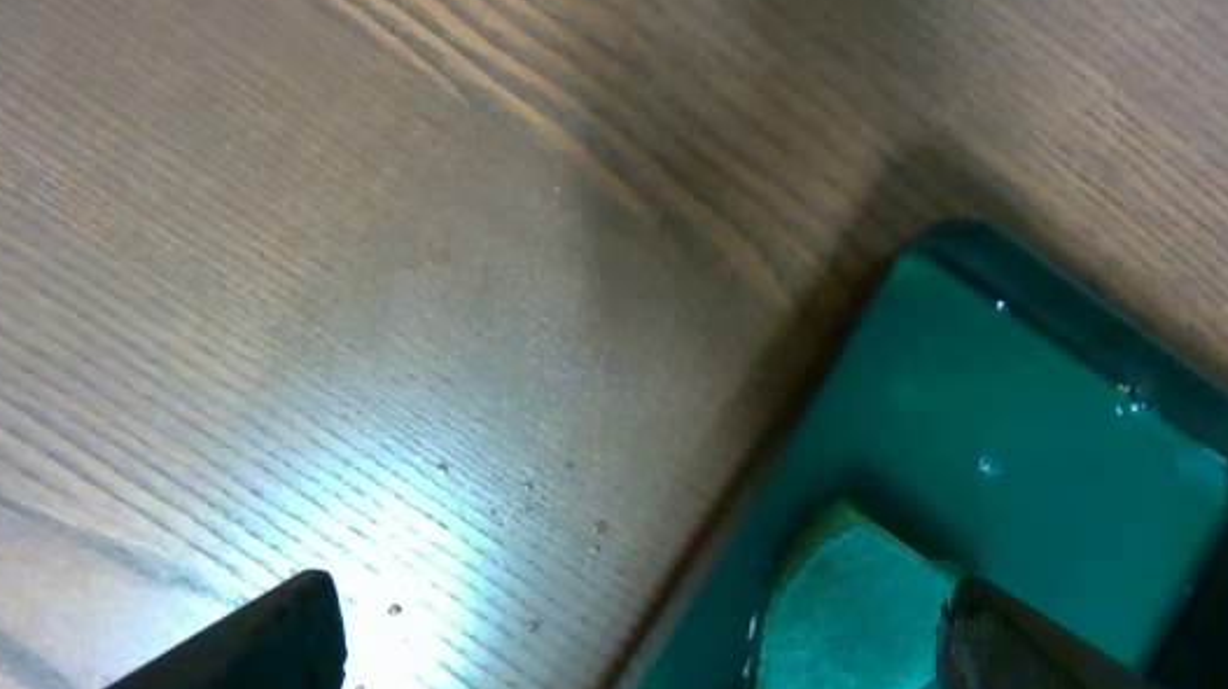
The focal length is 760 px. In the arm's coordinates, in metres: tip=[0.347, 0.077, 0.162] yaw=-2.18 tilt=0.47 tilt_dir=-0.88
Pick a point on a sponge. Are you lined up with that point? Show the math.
Sponge: at (839, 624)
Spot straight below the gripper: (572, 441)
Offset right in the picture ~ 0.087 m
Offset up in the picture ~ -0.057 m
Picture right, in the arm's axes = (cos(yaw), sin(yaw)) = (cos(-2.18), sin(-2.18)) = (-0.572, -0.820)
Picture up, in the arm's axes = (-sin(yaw), cos(yaw)) = (0.820, -0.572)
Move = offset right * picture right + offset up * picture up = 0.087 * (-0.572, -0.820) + (-0.057) * (0.820, -0.572) = (-0.097, -0.039) m
Target = tip + move = (0.347, 0.077) + (-0.097, -0.039) = (0.250, 0.038) m
Distance to move = sqrt((-0.097)**2 + (-0.039)**2) = 0.105 m
Lined up (within 0.02 m)? 0.105 >= 0.02, so no
